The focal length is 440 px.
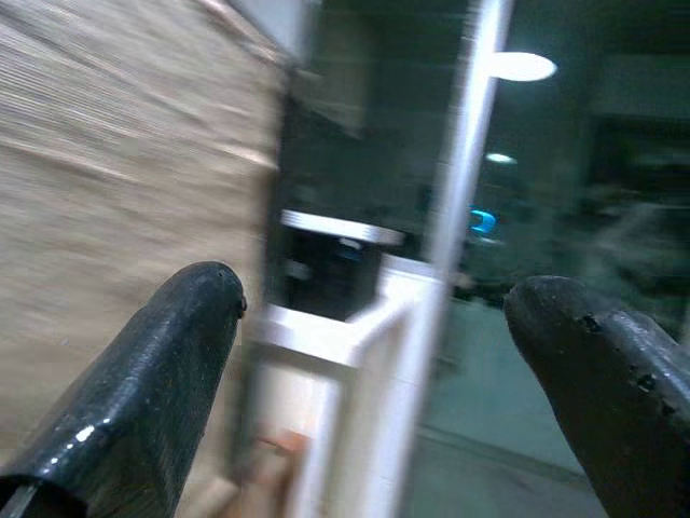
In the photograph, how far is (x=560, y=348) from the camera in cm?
8.0

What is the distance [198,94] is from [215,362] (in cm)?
25.3

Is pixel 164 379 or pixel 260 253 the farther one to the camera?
pixel 260 253

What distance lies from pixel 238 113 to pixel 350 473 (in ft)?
2.365

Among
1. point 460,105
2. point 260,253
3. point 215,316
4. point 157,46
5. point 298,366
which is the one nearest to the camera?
point 215,316

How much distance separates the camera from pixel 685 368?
0.061 metres

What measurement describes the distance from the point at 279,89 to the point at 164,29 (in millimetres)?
142

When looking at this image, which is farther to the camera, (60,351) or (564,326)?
(60,351)

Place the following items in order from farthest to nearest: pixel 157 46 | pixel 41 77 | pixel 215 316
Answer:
pixel 157 46 > pixel 41 77 > pixel 215 316

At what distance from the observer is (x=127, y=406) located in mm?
56

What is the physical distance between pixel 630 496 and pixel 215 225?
0.306m

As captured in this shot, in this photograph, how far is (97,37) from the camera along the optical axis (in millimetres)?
214

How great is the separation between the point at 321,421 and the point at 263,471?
121 mm

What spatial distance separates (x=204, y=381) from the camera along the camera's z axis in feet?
0.259

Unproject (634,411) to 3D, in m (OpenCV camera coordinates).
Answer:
(0.043, 0.024, 0.064)

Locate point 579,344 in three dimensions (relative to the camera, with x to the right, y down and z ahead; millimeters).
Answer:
(40, 16, 75)

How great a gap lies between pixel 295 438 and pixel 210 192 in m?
0.424

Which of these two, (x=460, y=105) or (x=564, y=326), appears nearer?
(x=564, y=326)

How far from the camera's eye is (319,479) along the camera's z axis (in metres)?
0.634

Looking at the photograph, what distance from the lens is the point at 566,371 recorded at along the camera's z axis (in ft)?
0.259

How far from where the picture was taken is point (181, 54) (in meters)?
0.270

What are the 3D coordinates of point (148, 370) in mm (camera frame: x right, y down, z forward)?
(-28, 17, 60)

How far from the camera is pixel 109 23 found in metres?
0.220
